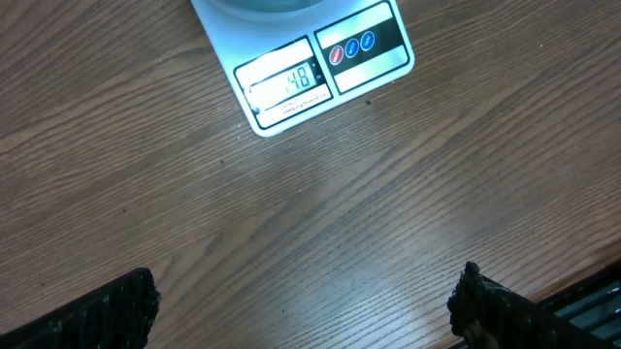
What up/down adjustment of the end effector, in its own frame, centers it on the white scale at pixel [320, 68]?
up: 1.5 inches

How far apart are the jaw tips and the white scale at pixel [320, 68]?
roughly 8.2 inches

